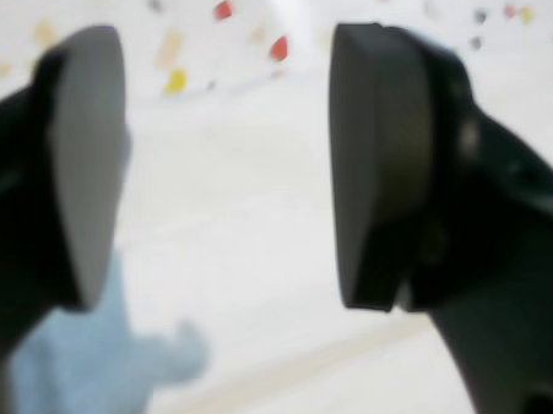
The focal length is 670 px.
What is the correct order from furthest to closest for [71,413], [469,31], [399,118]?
[469,31] > [71,413] > [399,118]

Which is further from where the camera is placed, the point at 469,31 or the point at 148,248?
the point at 469,31

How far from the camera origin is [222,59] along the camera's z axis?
0.244 meters

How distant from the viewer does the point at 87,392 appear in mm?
217

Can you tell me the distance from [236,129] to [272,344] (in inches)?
3.02

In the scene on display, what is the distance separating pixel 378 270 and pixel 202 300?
0.482ft

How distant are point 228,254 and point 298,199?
0.033m

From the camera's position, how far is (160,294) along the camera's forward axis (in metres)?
0.228

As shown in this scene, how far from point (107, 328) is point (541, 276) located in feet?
0.564

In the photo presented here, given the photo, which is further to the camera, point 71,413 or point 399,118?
point 71,413

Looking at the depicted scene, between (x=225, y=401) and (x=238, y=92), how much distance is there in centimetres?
10.7

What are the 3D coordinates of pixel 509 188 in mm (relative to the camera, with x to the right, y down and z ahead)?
(27, -2, 79)

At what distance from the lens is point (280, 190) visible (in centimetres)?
24.5

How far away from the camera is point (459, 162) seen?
0.083 m

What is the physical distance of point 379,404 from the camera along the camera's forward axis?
24.7 centimetres

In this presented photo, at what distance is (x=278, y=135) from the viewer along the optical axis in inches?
9.72

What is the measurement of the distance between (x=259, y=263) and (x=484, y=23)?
145 millimetres

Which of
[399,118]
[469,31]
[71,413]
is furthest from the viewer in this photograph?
[469,31]

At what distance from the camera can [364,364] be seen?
24.7 cm

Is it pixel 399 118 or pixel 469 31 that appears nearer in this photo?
pixel 399 118

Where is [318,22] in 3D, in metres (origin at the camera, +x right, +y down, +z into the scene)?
(0.016, -0.074, 0.259)

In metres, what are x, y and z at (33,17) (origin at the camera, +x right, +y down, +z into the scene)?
(-0.085, -0.066, 0.222)

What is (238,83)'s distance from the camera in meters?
0.245
